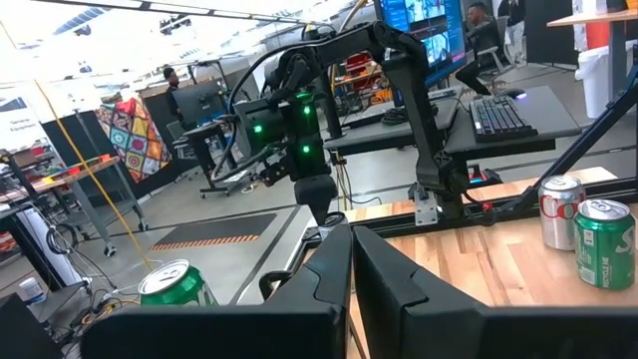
Q: camera to the point at (579, 69) distance pls
Tell me briefly.
A: 2.95 m from the camera.
Q: Of the point at (539, 302) and the point at (196, 58), which is a longer way from the camera? Tell me briefly.
A: The point at (196, 58) is farther.
Q: the depth at the point at (201, 252)? Tell me briefly.
A: Roughly 2.97 m.
Q: camera to the point at (68, 107) distance pls
Tell me briefly.
A: The camera is 4.50 m from the point at (68, 107).
Q: Can you estimate how far the point at (539, 302) is from the point at (196, 58)? Tell me briefly.
A: Straight line: 5.59 m.
Q: Give the depth of the point at (300, 146) relative to the camera. Tell me briefly.
A: That's 0.50 m.
